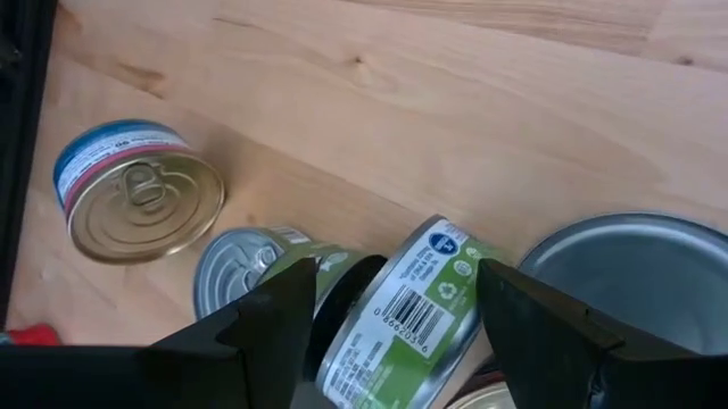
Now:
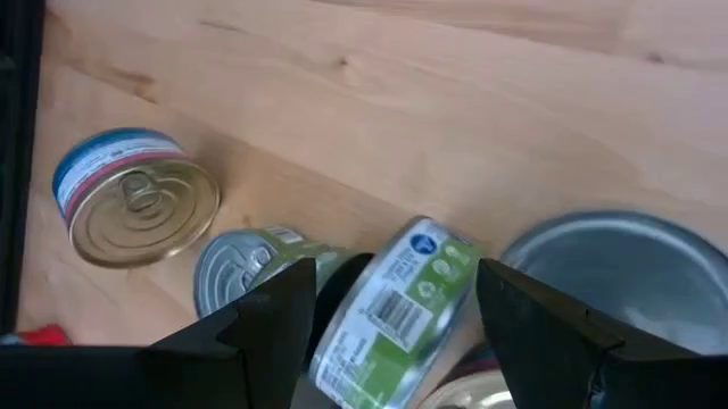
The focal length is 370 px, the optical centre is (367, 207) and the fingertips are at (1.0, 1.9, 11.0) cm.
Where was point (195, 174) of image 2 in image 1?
[200, 170]
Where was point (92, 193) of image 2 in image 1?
[94, 184]
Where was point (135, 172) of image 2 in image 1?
[140, 163]
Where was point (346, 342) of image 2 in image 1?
[360, 345]
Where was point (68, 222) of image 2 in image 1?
[68, 213]
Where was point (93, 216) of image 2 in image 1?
[94, 208]
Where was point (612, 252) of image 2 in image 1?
[637, 259]
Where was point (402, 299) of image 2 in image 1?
[421, 300]
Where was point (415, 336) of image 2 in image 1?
[435, 341]
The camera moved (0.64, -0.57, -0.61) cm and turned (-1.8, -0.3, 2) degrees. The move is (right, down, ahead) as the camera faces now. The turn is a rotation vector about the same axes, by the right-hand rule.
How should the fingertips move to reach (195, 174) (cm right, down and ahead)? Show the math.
In image 1: (200, 170)
Lens distortion: small
Corrected for the turn = (200, 170) rotated by (1.8, 0.3, -2) degrees = (200, 164)
Parallax in y = 164 - 174 = -10 px
Pixels from centre = 164 - 207 = -43 px
Depth = (focal length * move down - pixels from centre * move ahead) / parallax = (370 * (-0.57) - (-43) * (-0.61)) / (-10) = (-210.9 - 26.23) / (-10) = -237.13 / (-10) = 23.7 cm
Right of the camera = (x - centre x) * depth / focal length = (195 - 367) * 23.7 / 370 = -11.0 cm
Down from the camera = (y - centre y) * depth / focal length = (174 - 207) * 23.7 / 370 = -2.1 cm
From the fingertips = (right, down, depth) - fingertips = (-11.0, -2.1, 23.7) - (1.0, 1.9, 11.0) = (-12.0, -4.0, 12.7) cm
Would closing now pinch that exact spot? no
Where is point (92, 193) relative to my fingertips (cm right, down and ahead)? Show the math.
In image 1: (94, 184)
Lens distortion: small
Corrected for the turn = (94, 184) rotated by (1.8, 0.3, -2) degrees = (96, 182)
Parallax in y = 182 - 193 = -11 px
Pixels from centre = 182 - 207 = -25 px
Depth = (focal length * move down - pixels from centre * move ahead) / parallax = (370 * (-0.57) - (-25) * (-0.61)) / (-11) = (-210.9 - 15.25) / (-11) = -226.15 / (-11) = 20.6 cm
Right of the camera ≈ -15.5 cm
Down from the camera ≈ -0.8 cm
From the fingertips = (right, down, depth) - fingertips = (-15.5, -0.8, 20.6) - (1.0, 1.9, 11.0) = (-16.5, -2.7, 9.6) cm
Would closing now pinch that exact spot? no
